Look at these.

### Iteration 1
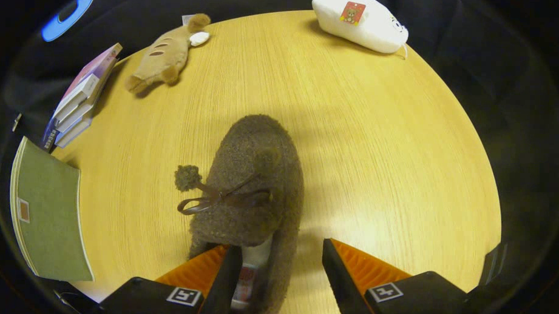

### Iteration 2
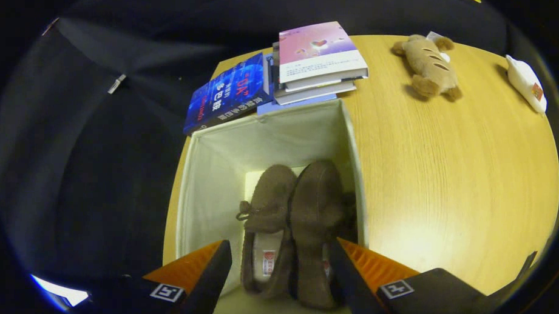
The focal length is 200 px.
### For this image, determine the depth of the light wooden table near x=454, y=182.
241 millimetres

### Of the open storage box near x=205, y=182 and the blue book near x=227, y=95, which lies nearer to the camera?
the open storage box

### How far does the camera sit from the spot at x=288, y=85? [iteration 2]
350 millimetres

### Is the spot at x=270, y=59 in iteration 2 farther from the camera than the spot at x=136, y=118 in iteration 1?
yes

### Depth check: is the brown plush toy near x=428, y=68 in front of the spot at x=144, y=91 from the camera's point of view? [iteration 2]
yes

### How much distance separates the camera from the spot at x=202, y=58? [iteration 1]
337 millimetres

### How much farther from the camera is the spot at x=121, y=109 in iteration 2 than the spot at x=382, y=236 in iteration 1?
472 millimetres

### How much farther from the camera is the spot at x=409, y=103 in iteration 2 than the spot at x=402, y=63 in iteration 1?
48 millimetres

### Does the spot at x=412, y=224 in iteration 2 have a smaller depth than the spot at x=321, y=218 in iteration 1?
no

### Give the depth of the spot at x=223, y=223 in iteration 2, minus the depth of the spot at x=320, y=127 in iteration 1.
46 millimetres

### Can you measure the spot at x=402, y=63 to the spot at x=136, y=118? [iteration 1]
506 millimetres

